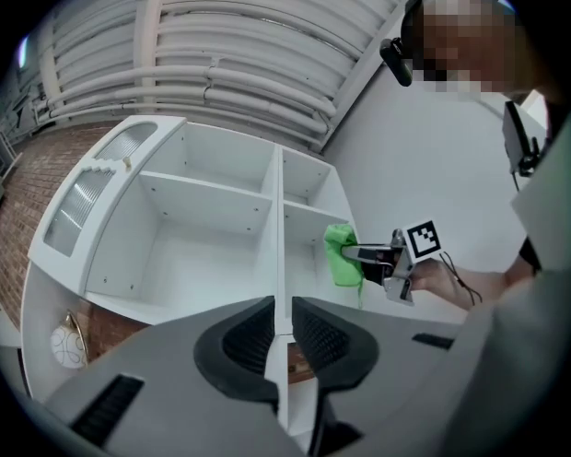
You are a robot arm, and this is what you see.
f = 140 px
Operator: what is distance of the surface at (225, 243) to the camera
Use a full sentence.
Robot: The surface at (225, 243) is at a depth of 0.511 m.
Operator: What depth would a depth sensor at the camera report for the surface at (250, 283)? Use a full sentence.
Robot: The surface at (250, 283) is at a depth of 0.484 m.
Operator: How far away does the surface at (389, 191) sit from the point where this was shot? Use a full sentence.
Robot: The range from the camera to the surface at (389, 191) is 0.687 m.
